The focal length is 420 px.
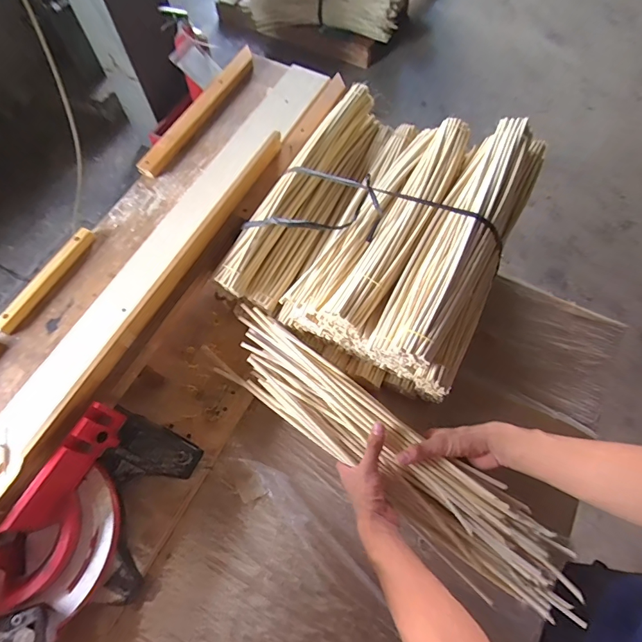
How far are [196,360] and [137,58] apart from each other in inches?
53.25

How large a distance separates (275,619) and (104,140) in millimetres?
2006

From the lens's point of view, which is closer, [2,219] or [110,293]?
[110,293]

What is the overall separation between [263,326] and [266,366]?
0.069 metres

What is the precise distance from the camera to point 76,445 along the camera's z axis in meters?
0.601

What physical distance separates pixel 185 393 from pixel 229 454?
5.20 inches

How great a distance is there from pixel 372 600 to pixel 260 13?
2.469 m

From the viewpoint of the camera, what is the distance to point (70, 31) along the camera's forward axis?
1665mm

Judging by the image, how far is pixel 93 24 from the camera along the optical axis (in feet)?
4.887

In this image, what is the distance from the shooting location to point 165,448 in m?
0.700

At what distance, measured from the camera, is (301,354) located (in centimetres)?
69.0

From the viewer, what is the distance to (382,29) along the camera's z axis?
6.662ft

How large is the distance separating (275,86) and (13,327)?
702 mm

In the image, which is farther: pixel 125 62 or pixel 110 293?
pixel 125 62

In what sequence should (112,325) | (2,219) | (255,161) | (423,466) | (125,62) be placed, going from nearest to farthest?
1. (423,466)
2. (112,325)
3. (255,161)
4. (125,62)
5. (2,219)

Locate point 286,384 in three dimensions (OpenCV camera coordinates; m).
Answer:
(-0.058, 0.106, 0.709)

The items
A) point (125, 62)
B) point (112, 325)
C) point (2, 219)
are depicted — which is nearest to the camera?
point (112, 325)

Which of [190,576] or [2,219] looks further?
[2,219]

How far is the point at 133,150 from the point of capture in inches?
76.02

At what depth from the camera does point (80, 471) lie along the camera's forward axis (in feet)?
1.982

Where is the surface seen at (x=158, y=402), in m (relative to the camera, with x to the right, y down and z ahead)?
(-0.282, 0.142, 0.737)

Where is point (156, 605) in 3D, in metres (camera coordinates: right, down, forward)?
(-0.250, 0.435, 0.648)

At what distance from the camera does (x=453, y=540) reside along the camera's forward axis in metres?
0.594
